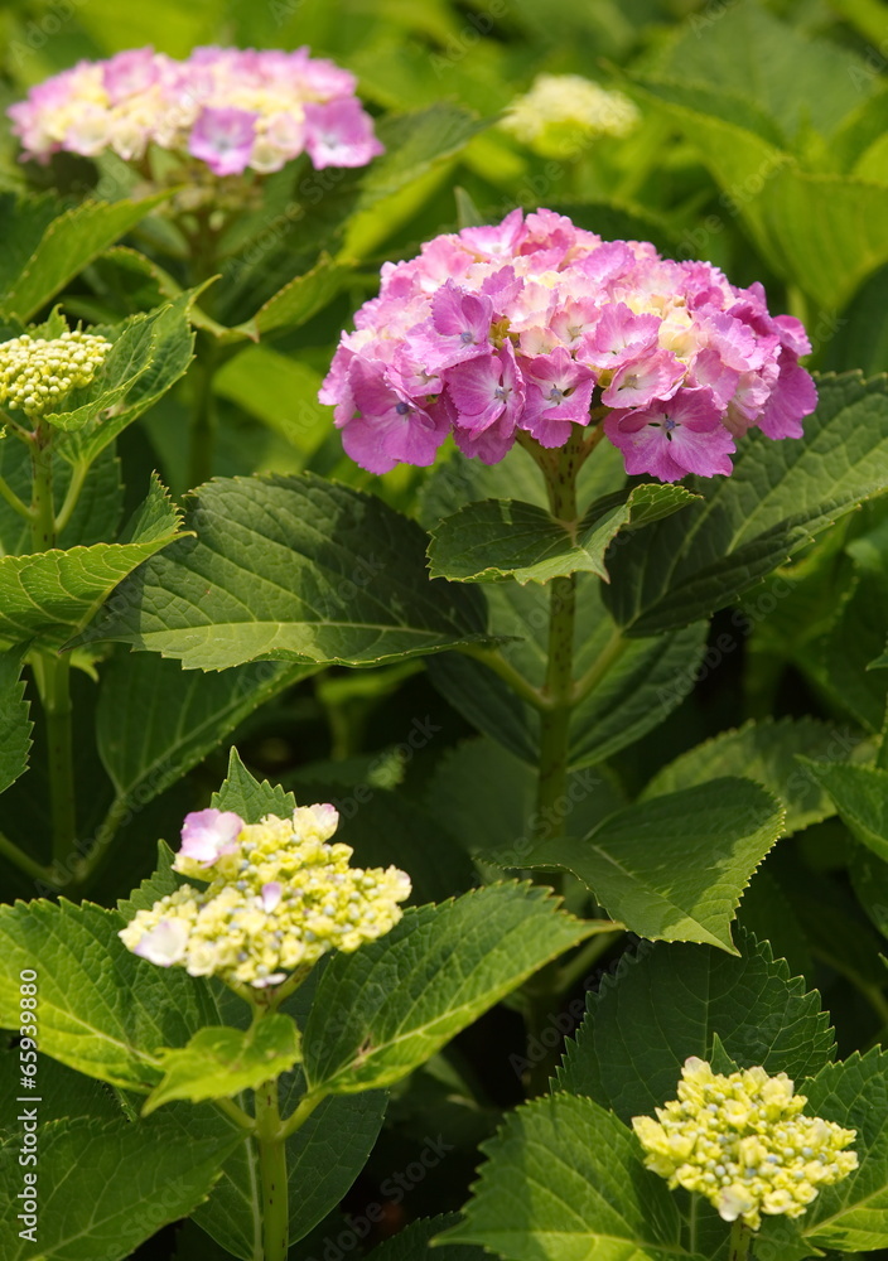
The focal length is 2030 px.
Looking at this photo, what's the depth of the large green leaf @ column 293, row 584? Roughly is fine. Somewhere near 26 inches.
What is the length of the yellow-green bud cluster @ column 269, row 902 at its widest or tallest, whichever is longer? Roughly is fine. I'd put the yellow-green bud cluster @ column 269, row 902 at 3 inches.
Range to the yellow-green bud cluster @ column 269, row 902? Roughly is fine. Roughly 21 inches from the viewpoint.
Checking: how far is the yellow-green bud cluster @ column 269, row 902 from the large green leaf @ column 293, row 584? Roughly is fine. Straight line: 6 inches.
